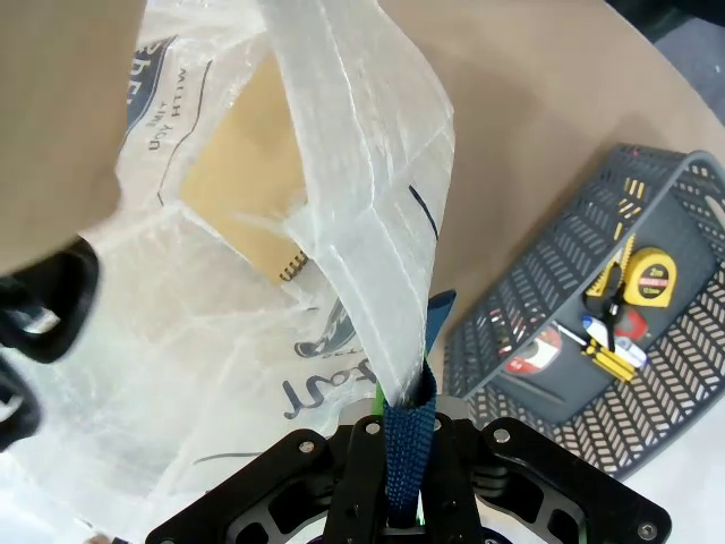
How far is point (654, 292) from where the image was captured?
0.35 meters

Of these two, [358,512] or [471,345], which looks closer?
[358,512]

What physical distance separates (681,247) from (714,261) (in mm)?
61

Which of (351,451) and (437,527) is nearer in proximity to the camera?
(437,527)

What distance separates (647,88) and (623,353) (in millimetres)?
278

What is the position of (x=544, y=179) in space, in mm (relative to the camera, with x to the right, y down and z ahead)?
(171, -96, 343)

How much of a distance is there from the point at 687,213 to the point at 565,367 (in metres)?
0.21

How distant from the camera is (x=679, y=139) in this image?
29.6cm

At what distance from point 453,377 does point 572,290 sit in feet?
0.42

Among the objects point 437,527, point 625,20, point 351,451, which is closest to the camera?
point 437,527

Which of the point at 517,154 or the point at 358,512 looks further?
the point at 517,154

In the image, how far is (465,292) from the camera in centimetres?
39.6

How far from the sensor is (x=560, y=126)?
12.68 inches

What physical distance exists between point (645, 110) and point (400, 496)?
396 mm

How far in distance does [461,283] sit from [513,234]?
7.0 centimetres

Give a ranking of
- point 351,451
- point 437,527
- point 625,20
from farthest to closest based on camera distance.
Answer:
1. point 625,20
2. point 351,451
3. point 437,527

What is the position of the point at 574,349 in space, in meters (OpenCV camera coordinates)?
(0.235, 0.070, 0.400)

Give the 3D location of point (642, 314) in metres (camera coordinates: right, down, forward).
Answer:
(0.309, 0.032, 0.372)

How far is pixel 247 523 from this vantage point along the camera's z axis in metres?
0.08

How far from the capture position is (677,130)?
0.29 metres

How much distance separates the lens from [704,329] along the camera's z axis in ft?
1.12

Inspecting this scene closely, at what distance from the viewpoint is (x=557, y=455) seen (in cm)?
8.6

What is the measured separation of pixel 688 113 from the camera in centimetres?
28.3
